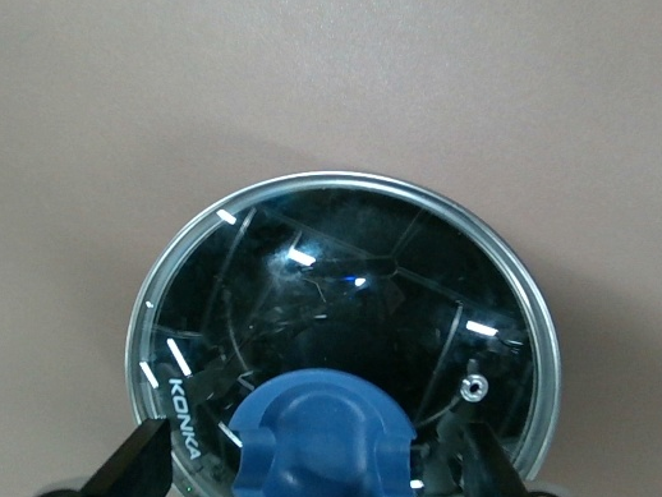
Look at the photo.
Between point (444, 474) and the blue knob at (321, 449), the object deeper in the scene is point (444, 474).
The depth of point (654, 70) is 236 millimetres.
Seen from the camera, of point (335, 377) and point (214, 128) the further one is point (214, 128).
